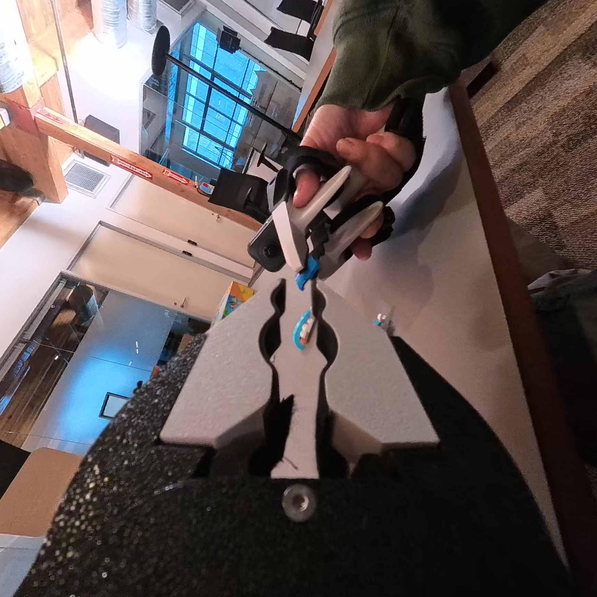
<question>Determine whether pixel 35,342 is positioned at a distance of less than 2 m from the camera. Yes or no?</question>
<answer>No.</answer>
<question>Please report the distance between the lens and pixel 82,240. In meters, please. A rough figure will do.</question>
<answer>Approximately 3.88 m.</answer>
<question>Depth reading at pixel 362,33, in meters? A rough figure will do.</question>
<answer>Approximately 0.21 m.</answer>
<question>Camera-to-pixel 338,447 range, in meters? A rough figure will do.</question>
<answer>Approximately 0.07 m.</answer>
<question>I need to know which of pixel 538,422 and pixel 555,209 is farther from the camera.</question>
<answer>Pixel 555,209.</answer>
